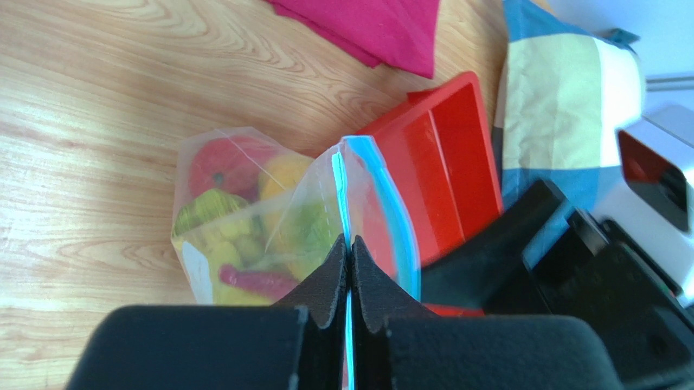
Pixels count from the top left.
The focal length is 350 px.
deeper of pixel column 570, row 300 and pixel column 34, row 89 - Pixel column 34, row 89
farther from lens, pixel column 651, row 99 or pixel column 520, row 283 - Pixel column 651, row 99
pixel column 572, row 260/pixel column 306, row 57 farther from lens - Pixel column 306, row 57
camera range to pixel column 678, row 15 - 24 in
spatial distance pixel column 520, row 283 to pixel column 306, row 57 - 12 in
